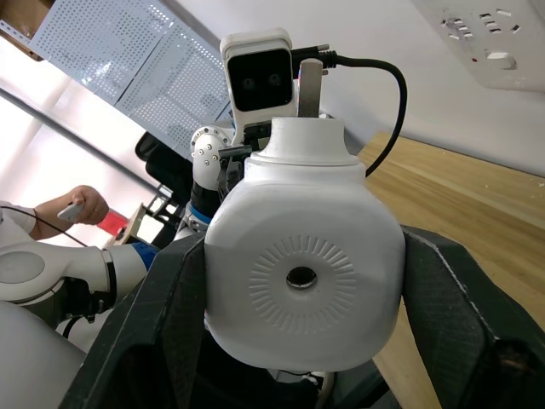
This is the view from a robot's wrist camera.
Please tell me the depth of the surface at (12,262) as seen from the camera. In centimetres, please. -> 31.8cm
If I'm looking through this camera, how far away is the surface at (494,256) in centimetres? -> 37.7cm
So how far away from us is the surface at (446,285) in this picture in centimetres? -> 7.0cm
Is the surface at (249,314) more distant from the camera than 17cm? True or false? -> false
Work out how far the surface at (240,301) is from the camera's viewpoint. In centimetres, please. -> 9.3cm
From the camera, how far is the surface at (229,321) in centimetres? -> 9.6cm
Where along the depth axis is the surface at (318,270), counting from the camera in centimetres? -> 9.0cm
